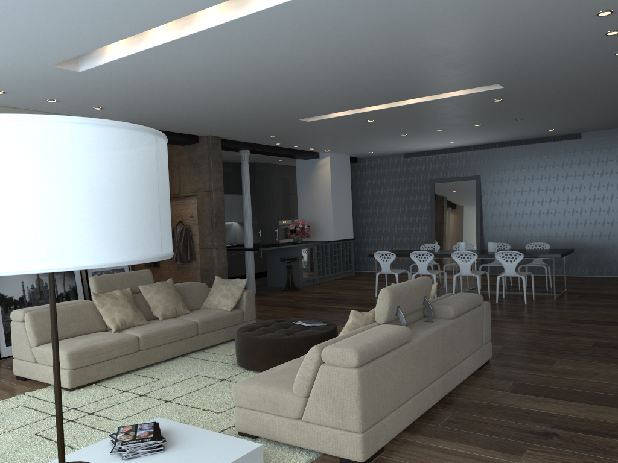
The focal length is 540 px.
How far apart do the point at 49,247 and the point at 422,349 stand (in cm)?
300

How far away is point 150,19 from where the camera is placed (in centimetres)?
398

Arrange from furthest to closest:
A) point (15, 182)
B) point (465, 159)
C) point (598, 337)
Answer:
point (465, 159) > point (598, 337) > point (15, 182)

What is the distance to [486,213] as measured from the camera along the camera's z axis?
1229 cm

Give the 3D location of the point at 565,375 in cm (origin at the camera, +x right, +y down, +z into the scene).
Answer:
(222, 125, 464)

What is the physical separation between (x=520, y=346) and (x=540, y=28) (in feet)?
10.4

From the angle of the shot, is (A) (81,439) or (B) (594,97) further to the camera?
(B) (594,97)

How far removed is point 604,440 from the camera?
3.31 m

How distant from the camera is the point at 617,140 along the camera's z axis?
10743 millimetres

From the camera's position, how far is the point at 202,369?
17.4 ft

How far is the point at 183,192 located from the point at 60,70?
4.66 metres

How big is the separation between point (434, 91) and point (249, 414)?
480 centimetres

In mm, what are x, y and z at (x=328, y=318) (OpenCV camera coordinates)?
(278, 1267, 7831)

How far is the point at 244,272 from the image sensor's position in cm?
1333

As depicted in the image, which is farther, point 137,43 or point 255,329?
point 255,329

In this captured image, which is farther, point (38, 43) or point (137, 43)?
point (137, 43)

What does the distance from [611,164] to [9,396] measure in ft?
36.2

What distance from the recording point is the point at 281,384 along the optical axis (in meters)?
3.48

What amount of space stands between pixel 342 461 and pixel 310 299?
659cm

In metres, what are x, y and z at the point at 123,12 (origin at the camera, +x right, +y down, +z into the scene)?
(-1.33, -1.57, 3.83)

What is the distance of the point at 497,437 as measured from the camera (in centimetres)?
343

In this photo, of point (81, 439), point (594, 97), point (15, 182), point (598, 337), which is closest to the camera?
point (15, 182)

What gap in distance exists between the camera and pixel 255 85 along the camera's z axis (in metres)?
6.04
